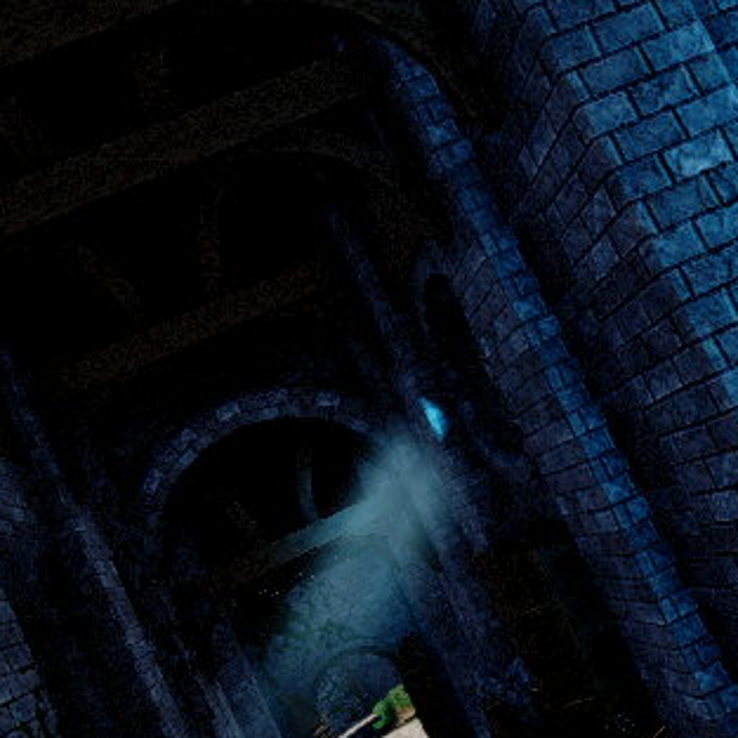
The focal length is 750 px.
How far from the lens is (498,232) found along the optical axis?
5.90 m

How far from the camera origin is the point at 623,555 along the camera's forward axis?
545 centimetres

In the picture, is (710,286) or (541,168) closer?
(710,286)

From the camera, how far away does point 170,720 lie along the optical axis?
8606 millimetres

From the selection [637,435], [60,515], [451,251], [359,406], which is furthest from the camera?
[359,406]

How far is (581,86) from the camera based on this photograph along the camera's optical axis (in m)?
4.04

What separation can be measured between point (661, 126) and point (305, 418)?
904 centimetres

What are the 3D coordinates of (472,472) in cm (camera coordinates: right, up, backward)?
(128, -134, -928)

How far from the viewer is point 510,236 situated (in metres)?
5.90

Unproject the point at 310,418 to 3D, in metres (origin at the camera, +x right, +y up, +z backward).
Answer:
(-0.98, -0.90, -12.46)

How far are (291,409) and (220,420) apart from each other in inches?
46.1

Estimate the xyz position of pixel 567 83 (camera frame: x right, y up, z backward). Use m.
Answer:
(0.98, 1.37, -4.05)

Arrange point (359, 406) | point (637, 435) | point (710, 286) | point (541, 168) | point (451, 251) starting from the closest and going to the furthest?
point (710, 286)
point (541, 168)
point (637, 435)
point (451, 251)
point (359, 406)

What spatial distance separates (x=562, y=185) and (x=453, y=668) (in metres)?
15.4

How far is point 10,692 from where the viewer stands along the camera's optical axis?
501 centimetres

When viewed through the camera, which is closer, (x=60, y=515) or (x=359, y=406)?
(x=60, y=515)

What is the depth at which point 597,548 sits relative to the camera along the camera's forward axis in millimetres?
5868

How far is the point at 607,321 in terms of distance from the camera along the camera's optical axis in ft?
14.7

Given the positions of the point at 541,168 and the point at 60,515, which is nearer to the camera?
the point at 541,168

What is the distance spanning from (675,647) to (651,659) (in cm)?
52

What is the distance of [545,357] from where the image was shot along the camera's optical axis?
5.68m

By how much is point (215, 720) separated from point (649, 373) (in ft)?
31.4

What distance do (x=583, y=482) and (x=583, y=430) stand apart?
0.41 meters
